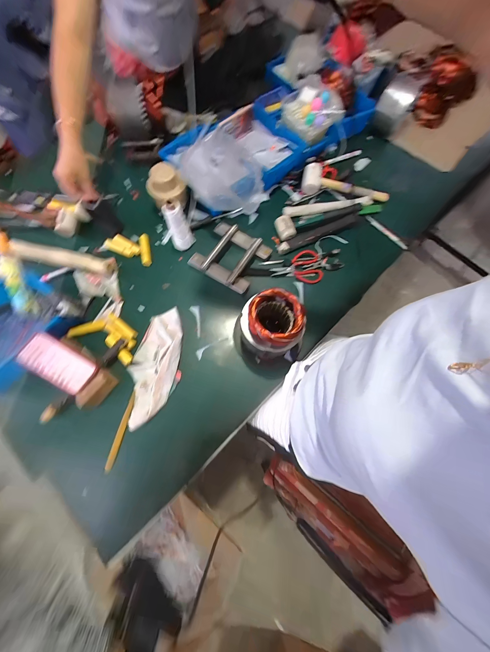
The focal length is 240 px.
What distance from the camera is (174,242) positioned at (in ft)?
2.388

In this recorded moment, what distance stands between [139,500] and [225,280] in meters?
0.603

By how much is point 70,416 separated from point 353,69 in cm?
145.7

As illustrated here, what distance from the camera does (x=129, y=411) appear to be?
62.1cm

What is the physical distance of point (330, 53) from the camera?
0.908 meters

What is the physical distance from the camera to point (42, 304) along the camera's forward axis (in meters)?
0.642

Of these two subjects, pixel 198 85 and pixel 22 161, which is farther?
pixel 22 161

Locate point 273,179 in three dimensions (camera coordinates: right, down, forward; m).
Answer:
(0.098, -0.498, 0.817)

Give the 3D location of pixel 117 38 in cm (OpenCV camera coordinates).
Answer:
(-42.8, -96.6, 80.4)

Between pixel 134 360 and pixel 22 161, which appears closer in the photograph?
pixel 134 360

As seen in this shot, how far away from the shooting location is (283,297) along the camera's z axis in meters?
0.562

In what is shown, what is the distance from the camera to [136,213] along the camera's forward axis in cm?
78.8

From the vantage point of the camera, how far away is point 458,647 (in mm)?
137

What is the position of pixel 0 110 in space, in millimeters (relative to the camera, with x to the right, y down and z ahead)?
(-1018, -901, 1001)

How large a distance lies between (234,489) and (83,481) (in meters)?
0.747

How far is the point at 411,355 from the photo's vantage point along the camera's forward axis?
239 millimetres

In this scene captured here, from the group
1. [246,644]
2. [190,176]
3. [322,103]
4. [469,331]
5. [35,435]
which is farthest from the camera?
[246,644]

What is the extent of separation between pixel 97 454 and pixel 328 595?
1177 mm

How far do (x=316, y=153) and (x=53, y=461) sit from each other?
1207 millimetres

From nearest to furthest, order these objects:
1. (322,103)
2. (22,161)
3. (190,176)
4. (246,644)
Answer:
1. (190,176)
2. (322,103)
3. (246,644)
4. (22,161)

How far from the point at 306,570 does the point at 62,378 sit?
1.281m

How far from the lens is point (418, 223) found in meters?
1.186
